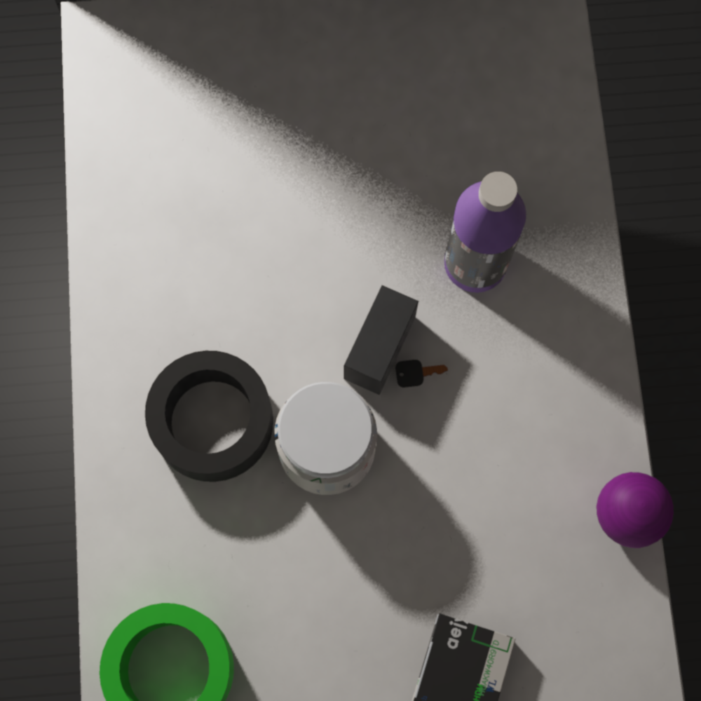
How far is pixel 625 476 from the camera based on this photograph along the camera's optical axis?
3.739 feet

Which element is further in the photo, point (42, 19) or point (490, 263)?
point (42, 19)

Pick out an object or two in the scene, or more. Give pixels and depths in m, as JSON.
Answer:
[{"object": "ball", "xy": [634, 509], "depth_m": 1.116}, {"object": "jar", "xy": [326, 438], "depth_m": 1.101}]

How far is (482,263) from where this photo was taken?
45.20 inches

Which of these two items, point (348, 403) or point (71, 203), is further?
point (71, 203)

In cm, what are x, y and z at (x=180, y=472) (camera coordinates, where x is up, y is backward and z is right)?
(-11.1, -118.3, -15.4)

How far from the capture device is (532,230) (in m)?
1.249

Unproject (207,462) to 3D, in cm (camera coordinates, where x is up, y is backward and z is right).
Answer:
(-9.8, -114.2, -12.6)

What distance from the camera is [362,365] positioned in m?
1.160

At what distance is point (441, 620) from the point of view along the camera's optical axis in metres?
1.132

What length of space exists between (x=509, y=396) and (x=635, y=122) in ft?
3.445

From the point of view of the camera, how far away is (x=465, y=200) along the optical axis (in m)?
1.101

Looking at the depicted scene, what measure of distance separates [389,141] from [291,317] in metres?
0.202

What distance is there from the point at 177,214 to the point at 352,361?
23.6 centimetres

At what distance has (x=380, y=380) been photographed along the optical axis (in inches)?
45.52

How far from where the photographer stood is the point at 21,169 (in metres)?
2.093

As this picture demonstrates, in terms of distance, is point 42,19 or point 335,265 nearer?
point 335,265

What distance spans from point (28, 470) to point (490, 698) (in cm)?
105.6
